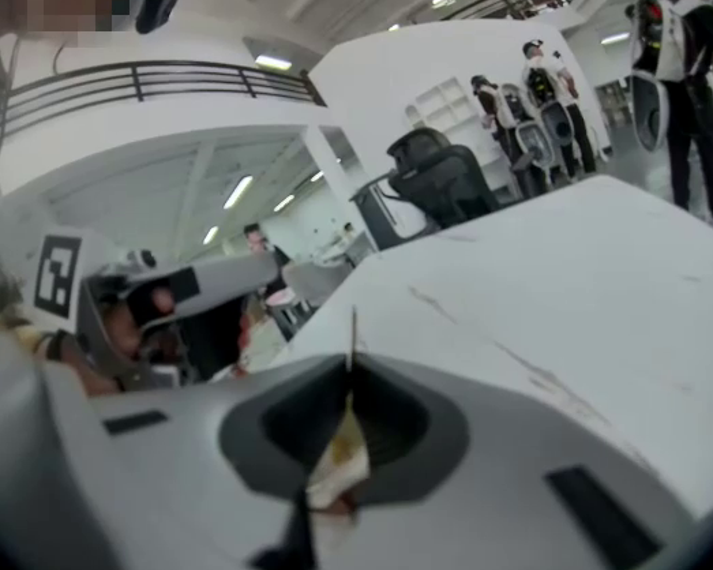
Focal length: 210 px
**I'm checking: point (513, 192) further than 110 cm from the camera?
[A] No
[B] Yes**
B

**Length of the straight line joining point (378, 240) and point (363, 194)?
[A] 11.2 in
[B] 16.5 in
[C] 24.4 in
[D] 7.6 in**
C

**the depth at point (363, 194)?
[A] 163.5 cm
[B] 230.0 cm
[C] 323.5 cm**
B

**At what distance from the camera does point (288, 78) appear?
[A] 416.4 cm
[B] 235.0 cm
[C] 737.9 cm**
B

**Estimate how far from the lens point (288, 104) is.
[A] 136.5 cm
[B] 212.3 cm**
B

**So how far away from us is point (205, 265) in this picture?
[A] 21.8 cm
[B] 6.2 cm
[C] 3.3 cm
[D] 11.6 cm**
D

